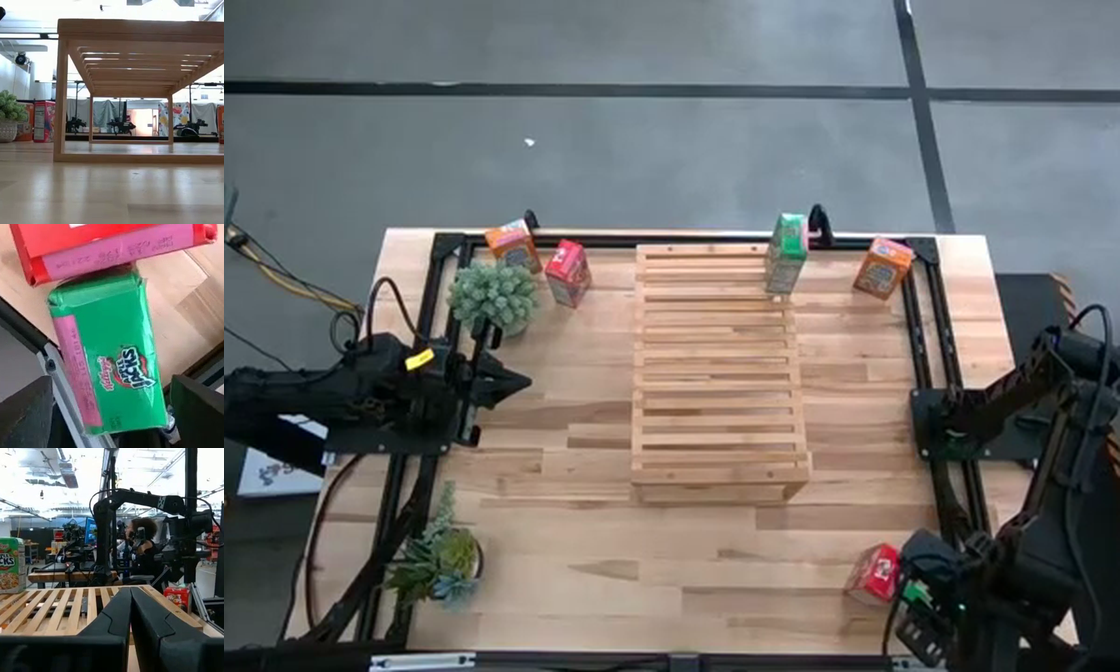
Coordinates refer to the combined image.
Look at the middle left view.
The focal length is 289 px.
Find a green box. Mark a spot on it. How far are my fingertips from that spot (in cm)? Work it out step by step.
Where the fingertips would meet: pixel (116, 386), depth ≈ 10.9 cm
Green box: pixel (111, 358), depth ≈ 12.8 cm
Forward = object depth - fingertip depth = 12.8 - 10.9 = 1.9 cm
Right of the fingertips ≈ 0.0 cm
Down from the fingertips ≈ -0.9 cm
Distance = sqrt(forward^2 + right^2 + down^2) = sqrt(1.9^2 + 0.0^2 + (-0.9)^2) = 2.1 cm
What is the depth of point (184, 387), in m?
0.094
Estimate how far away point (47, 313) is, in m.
0.247
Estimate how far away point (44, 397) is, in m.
0.086
